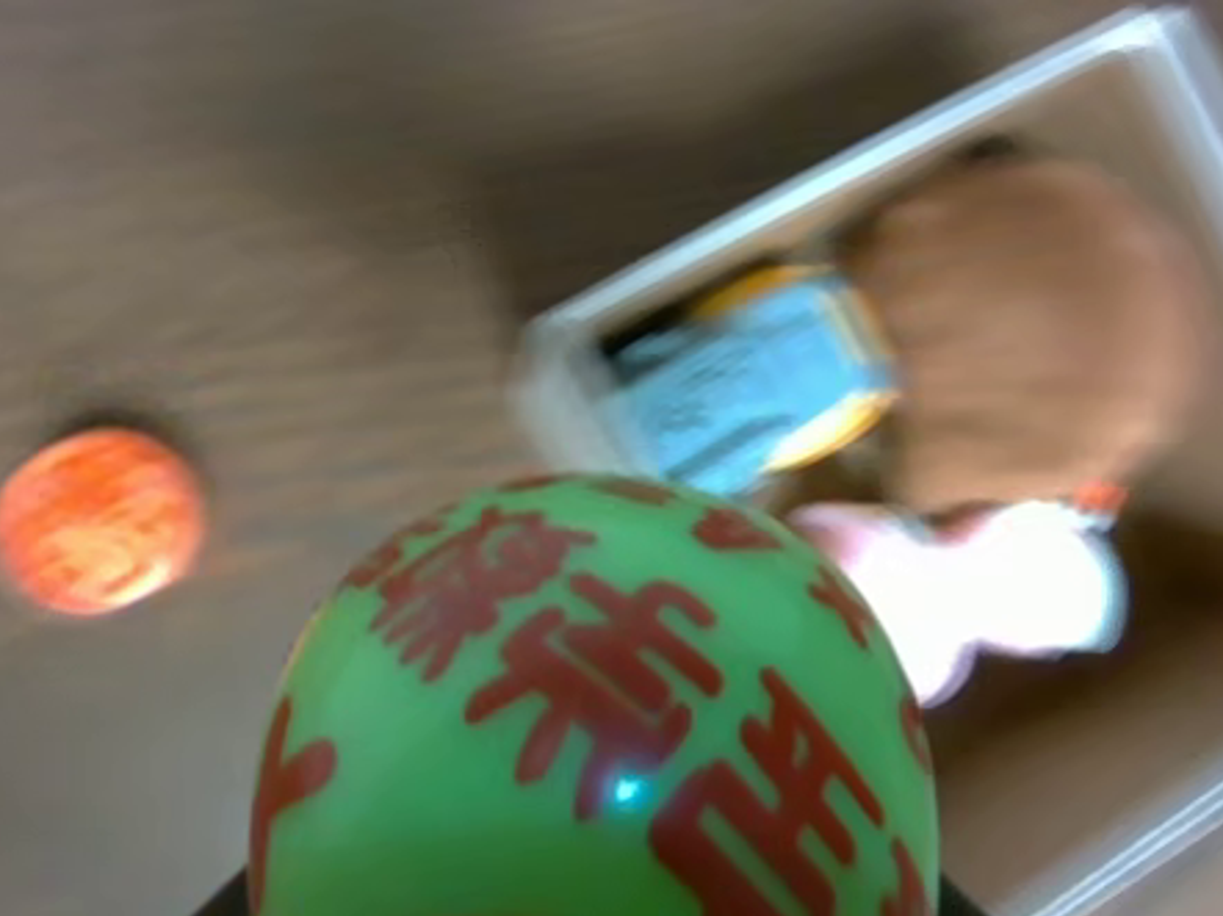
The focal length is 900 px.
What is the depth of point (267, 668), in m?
0.294
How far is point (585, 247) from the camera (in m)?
0.316
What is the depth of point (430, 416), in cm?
30.5
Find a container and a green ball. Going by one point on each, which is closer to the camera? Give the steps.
Container: pixel (1108, 751), depth ≈ 25.3 cm
Green ball: pixel (599, 784), depth ≈ 5.1 cm
Compare the depths: 5.1 < 25.3
Closer to the camera: green ball
